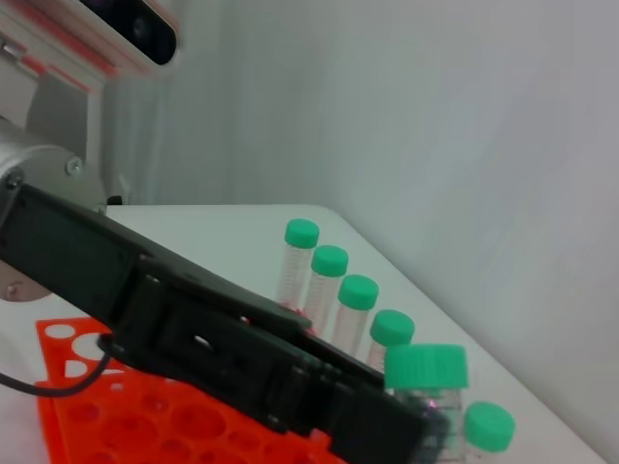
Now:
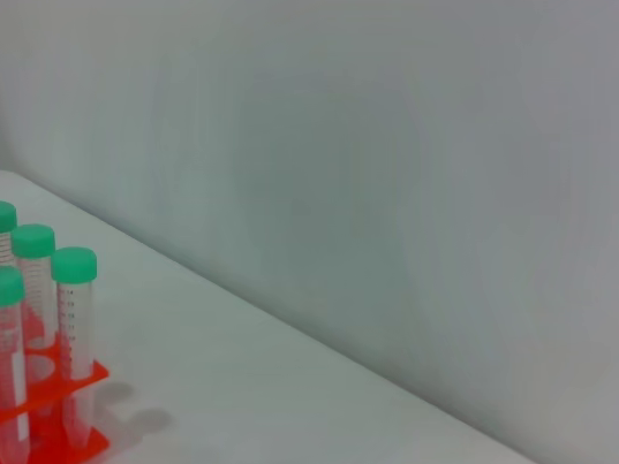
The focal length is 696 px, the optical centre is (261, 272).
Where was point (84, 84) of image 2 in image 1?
[445, 153]
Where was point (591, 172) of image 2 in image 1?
out of view
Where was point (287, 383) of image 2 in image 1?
out of view
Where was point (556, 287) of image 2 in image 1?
out of view
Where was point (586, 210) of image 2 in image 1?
out of view
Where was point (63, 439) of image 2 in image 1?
out of view
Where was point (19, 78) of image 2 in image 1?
[369, 127]
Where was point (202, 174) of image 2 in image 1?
[566, 288]
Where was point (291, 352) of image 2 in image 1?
out of view
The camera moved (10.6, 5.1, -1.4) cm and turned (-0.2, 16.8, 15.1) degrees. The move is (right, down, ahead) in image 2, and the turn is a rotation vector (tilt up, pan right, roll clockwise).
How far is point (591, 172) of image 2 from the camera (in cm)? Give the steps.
Match in image 1: out of view, so can't triangulate
Depth by eye ≈ 34.4 cm
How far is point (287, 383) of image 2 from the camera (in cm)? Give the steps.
Match in image 1: out of view, so can't triangulate
Depth by eye ≈ 45.6 cm
